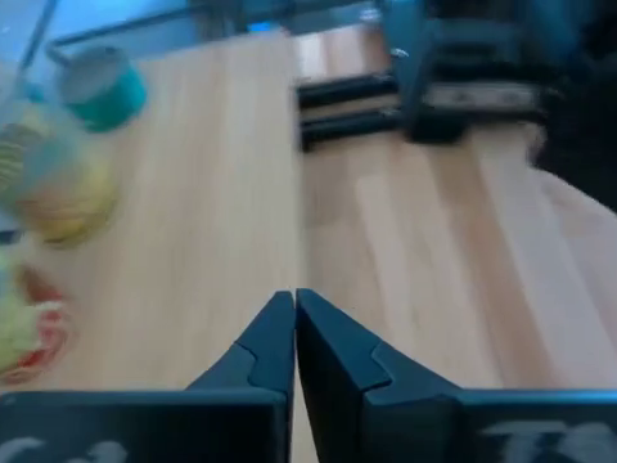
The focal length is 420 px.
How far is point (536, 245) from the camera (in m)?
0.338
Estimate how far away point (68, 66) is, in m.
0.306
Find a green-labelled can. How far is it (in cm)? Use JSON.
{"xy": [102, 89], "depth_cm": 28.6}
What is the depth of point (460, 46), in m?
0.164
